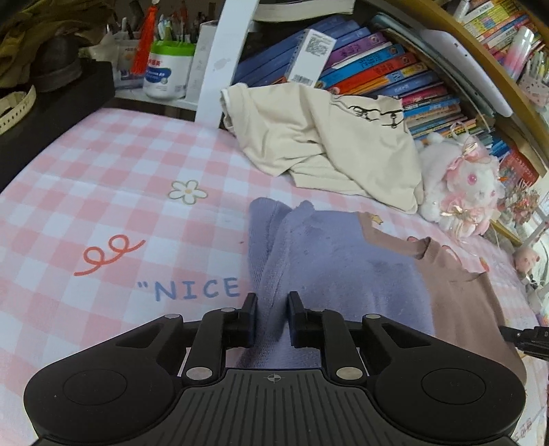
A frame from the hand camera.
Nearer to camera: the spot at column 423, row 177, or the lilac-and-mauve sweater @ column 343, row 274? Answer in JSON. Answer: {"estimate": "lilac-and-mauve sweater @ column 343, row 274"}
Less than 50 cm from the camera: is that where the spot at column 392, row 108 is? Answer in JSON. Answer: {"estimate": true}
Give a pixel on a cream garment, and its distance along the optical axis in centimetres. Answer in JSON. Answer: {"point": [319, 137], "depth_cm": 32.6}
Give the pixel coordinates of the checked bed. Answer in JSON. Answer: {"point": [103, 178]}
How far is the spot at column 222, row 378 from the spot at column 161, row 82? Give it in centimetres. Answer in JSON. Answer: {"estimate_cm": 44.0}
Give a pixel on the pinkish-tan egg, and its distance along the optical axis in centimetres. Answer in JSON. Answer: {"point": null, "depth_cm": null}
